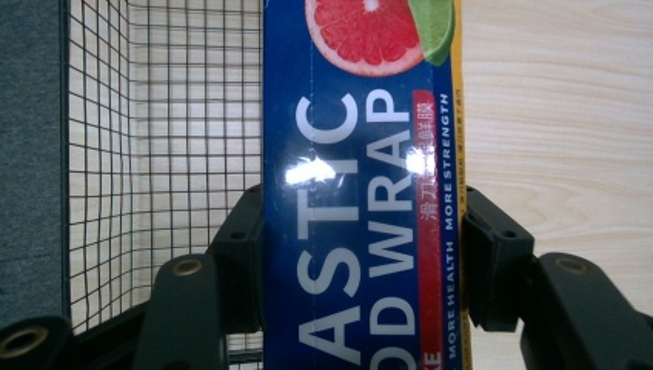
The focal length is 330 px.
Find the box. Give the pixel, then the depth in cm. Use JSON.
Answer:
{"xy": [362, 191], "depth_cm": 8.0}

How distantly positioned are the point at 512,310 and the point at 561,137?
0.900ft

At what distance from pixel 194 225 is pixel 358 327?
0.638ft

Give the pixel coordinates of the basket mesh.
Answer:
[154,116]

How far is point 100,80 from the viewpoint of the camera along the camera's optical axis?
0.756 ft

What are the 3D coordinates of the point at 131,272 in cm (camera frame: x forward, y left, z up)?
(23.3, 13.6, -6.2)

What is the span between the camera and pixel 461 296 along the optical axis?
7.9 centimetres

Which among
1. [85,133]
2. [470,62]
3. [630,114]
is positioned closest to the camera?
[85,133]

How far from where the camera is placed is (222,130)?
246mm

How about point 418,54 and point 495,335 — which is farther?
point 495,335

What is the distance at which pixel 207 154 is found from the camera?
0.24m

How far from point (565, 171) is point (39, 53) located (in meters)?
1.13

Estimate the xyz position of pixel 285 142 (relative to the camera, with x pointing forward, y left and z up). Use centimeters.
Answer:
(8.1, 1.0, 1.0)

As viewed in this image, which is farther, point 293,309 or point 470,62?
point 470,62

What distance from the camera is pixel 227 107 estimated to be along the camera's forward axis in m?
0.25

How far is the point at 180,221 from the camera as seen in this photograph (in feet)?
0.79

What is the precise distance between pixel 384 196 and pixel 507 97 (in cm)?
25.3

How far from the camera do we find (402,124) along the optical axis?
81 millimetres

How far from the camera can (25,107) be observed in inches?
33.31
